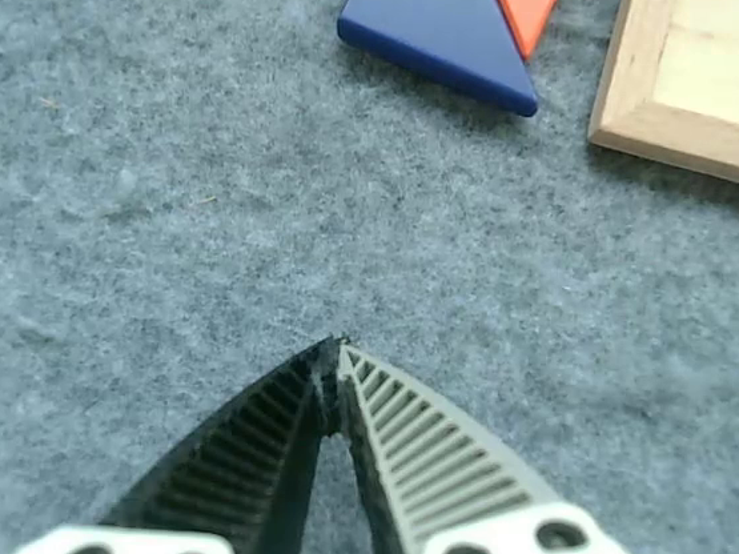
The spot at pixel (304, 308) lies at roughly 13 centimeters from the camera.
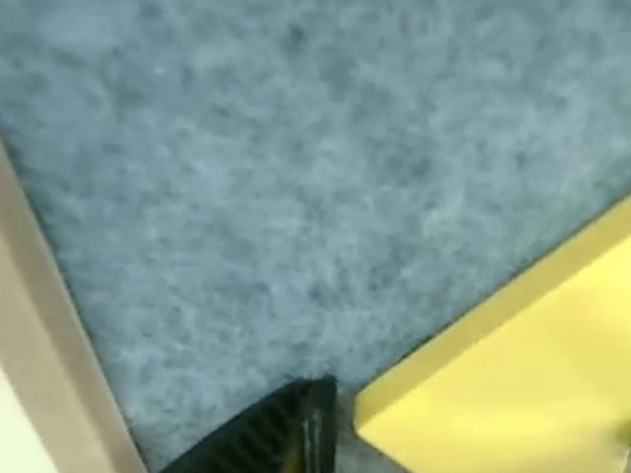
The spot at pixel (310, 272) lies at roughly 10 centimeters from the camera.
